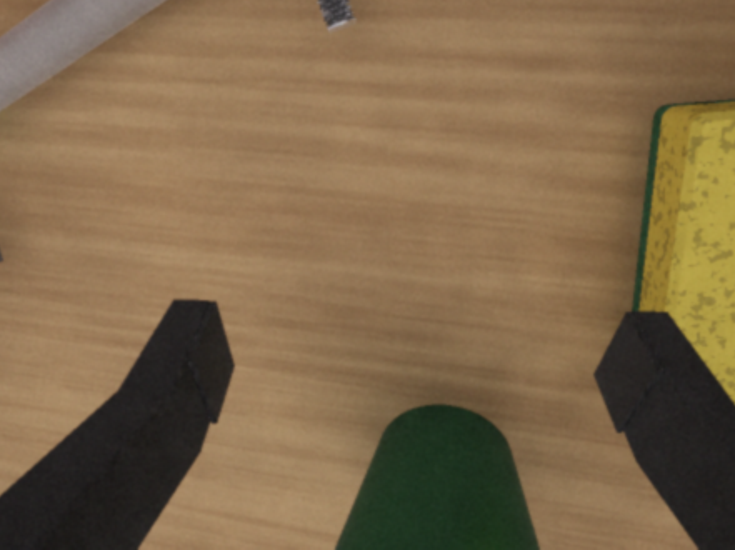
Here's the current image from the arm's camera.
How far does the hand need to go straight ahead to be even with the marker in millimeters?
89
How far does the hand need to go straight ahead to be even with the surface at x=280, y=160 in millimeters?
82
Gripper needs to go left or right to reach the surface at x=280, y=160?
left
